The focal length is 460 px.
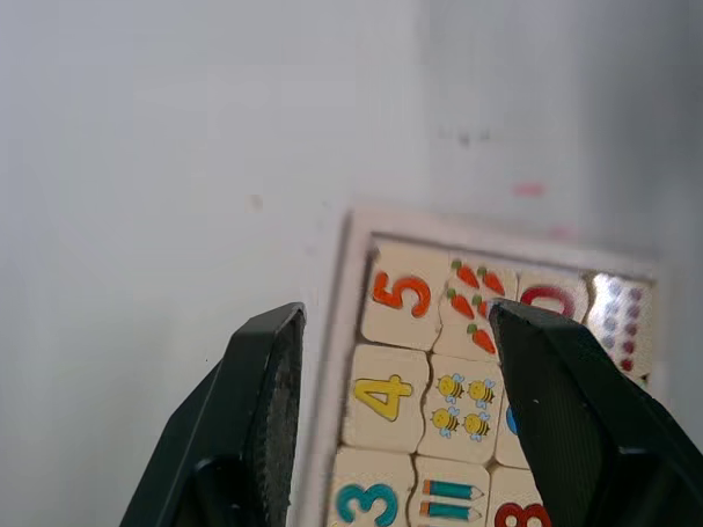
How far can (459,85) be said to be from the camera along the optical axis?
18.4 cm

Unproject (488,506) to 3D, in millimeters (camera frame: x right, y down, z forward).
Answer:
(48, 86, 159)

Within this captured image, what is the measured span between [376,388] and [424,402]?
0.70 inches

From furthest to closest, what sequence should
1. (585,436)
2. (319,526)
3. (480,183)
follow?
1. (480,183)
2. (319,526)
3. (585,436)

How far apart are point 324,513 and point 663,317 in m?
0.148

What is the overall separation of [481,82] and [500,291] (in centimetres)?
8.5

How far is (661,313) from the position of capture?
0.176 m

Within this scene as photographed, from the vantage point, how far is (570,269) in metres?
0.175

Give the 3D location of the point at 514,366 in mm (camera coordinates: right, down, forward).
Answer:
(31, 20, 86)

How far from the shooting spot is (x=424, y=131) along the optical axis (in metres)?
0.180

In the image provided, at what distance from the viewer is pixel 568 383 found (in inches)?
2.62

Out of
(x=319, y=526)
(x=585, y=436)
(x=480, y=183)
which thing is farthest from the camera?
(x=480, y=183)

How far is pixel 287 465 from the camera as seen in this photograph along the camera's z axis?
0.075 m

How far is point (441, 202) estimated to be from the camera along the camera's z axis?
0.177 meters

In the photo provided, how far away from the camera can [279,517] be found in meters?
0.069

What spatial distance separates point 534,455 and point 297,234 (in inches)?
4.54

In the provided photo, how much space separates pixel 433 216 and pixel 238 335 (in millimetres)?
116

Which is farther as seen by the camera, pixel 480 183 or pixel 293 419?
pixel 480 183

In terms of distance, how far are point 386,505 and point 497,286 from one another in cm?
8.8

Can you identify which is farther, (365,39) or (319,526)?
(365,39)

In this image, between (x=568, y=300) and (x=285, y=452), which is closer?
(x=285, y=452)

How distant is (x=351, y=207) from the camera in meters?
0.174

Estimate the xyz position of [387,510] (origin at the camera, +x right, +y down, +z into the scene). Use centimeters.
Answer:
(1.2, 8.6, 15.6)
